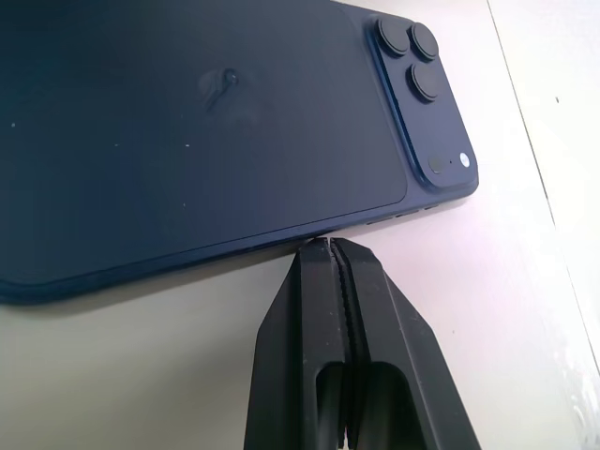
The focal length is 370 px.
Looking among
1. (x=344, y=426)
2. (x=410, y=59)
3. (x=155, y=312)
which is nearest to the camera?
(x=344, y=426)

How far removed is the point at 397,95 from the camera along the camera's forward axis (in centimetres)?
13.7

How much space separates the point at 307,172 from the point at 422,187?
0.052 meters

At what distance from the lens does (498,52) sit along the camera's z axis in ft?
0.684

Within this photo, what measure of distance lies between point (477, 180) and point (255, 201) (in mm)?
104

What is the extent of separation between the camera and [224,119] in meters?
0.096

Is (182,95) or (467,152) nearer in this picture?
(182,95)

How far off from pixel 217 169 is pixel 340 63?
0.067m

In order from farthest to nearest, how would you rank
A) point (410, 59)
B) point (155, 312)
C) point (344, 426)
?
point (410, 59) → point (155, 312) → point (344, 426)

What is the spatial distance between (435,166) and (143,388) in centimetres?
11.7

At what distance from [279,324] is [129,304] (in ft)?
0.133

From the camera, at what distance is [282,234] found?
3.68 inches

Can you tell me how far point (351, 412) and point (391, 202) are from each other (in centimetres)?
7.1

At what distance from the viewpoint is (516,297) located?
0.161 m

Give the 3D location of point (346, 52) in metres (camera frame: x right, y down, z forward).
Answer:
(0.018, -0.061, 0.131)

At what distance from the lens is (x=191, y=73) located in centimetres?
9.5

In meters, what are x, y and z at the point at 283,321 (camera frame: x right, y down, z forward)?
(-0.002, 0.017, 0.066)

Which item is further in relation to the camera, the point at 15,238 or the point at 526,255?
the point at 526,255

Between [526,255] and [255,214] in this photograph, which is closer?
[255,214]

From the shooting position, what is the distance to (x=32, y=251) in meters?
0.071

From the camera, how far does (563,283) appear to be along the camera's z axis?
0.185 m

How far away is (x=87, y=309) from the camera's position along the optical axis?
82mm

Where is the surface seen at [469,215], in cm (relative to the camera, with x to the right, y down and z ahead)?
(7.4, -0.4, 15.6)
